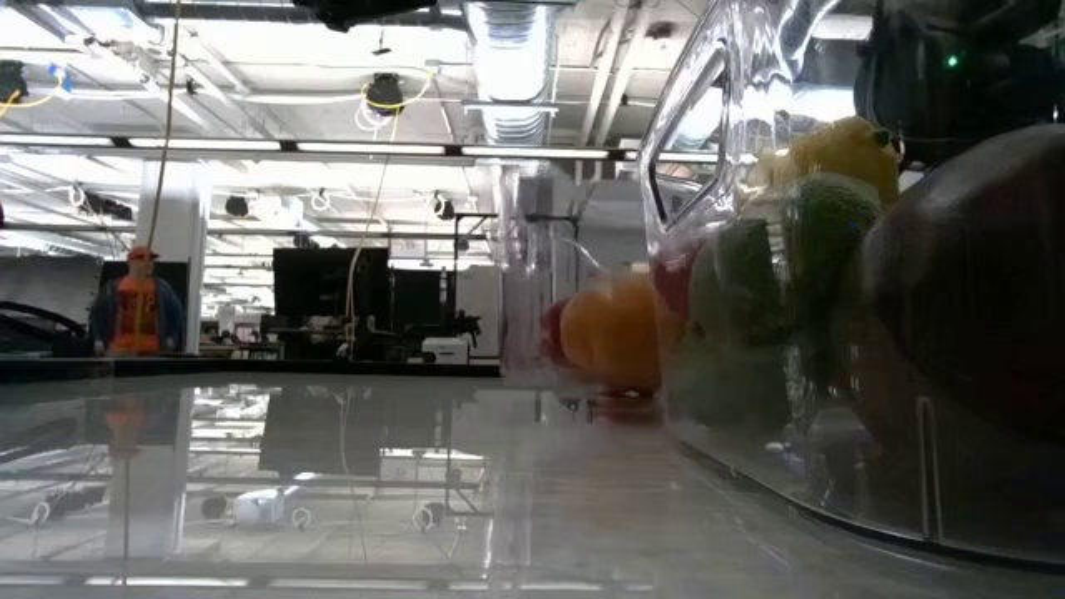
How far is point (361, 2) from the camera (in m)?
0.430
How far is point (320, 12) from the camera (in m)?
0.443
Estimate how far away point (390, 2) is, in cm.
43.1
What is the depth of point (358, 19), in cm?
44.0
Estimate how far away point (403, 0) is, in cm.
43.0
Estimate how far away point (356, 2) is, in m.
0.430
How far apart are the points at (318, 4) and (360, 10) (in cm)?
4.0
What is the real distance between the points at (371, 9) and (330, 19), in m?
0.040
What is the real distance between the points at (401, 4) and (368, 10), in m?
0.027
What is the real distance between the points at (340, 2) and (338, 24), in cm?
2.1
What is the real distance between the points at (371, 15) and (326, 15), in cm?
4.0
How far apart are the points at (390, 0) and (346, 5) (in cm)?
3.5
